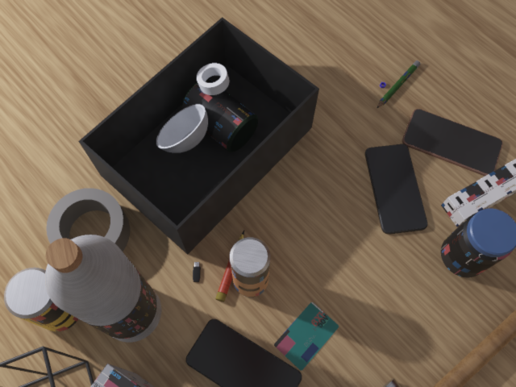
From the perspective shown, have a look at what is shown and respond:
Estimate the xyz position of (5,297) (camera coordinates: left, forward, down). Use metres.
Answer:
(0.321, 0.682, 0.132)

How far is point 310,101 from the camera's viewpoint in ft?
2.663

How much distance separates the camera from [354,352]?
77.4cm

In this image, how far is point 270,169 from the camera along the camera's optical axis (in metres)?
0.883

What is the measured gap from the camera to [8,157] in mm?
891

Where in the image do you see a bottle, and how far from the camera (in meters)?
[101,287], 0.552 meters

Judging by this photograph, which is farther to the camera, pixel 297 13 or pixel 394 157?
pixel 297 13

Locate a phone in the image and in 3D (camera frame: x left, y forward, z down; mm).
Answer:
(395,189), at (-221, 863, -6)

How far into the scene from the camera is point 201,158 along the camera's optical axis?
889 mm

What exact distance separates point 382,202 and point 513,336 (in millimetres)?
266

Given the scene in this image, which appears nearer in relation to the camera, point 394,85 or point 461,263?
point 461,263

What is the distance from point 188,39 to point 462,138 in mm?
514

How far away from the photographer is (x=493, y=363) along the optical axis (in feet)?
2.524

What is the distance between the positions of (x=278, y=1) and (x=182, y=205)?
447mm

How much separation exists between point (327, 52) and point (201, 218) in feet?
1.363

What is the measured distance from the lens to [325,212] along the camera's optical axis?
0.856 meters

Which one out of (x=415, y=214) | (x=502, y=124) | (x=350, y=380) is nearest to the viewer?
(x=350, y=380)

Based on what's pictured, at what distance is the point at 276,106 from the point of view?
36.52 inches

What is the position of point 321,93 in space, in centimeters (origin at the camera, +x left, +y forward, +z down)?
(-11.1, 94.2, -17.6)
